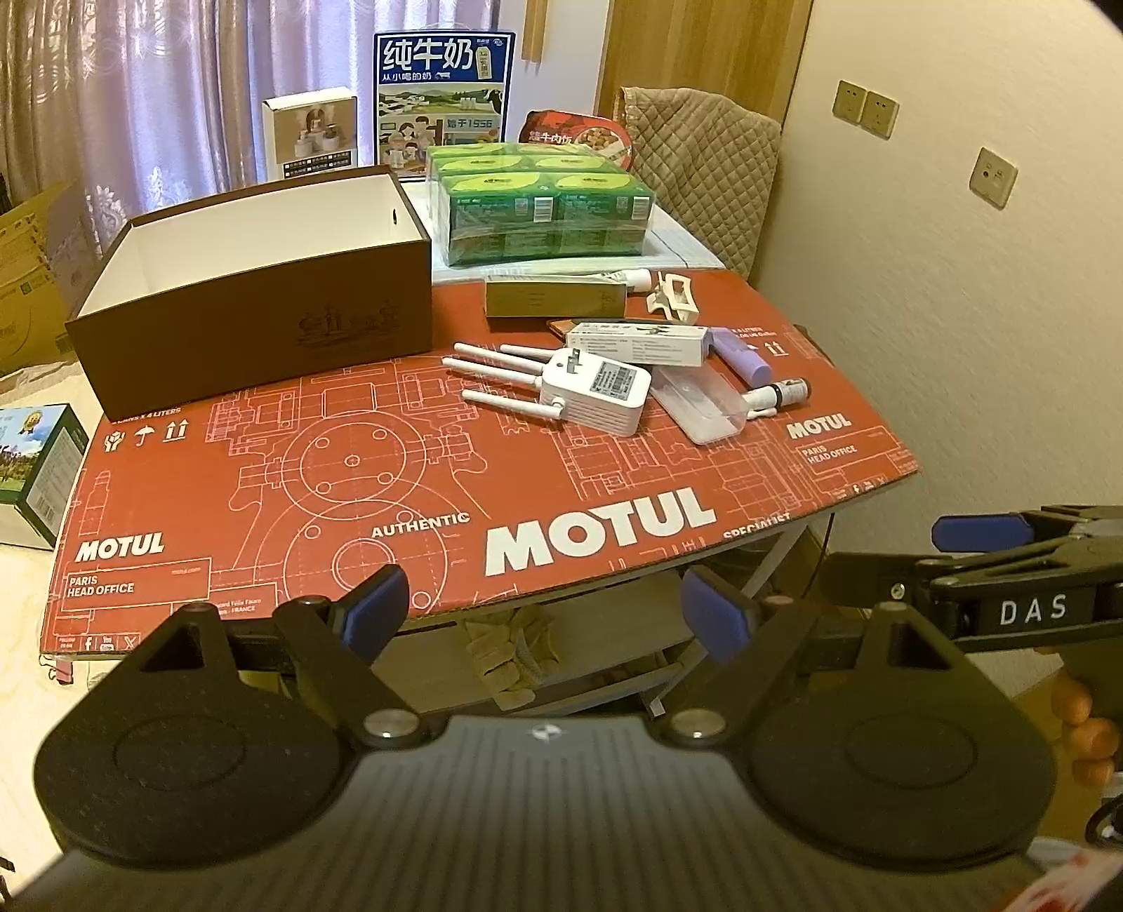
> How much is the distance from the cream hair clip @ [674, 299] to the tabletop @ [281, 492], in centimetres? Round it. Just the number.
45
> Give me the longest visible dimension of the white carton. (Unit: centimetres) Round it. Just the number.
13
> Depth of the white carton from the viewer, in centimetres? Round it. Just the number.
46
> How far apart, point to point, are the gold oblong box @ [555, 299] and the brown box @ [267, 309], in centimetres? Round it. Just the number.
28
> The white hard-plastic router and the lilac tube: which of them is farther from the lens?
lilac tube
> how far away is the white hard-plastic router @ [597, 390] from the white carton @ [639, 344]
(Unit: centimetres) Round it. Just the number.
7
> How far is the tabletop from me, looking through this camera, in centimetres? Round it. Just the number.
36
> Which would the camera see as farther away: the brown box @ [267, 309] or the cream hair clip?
cream hair clip
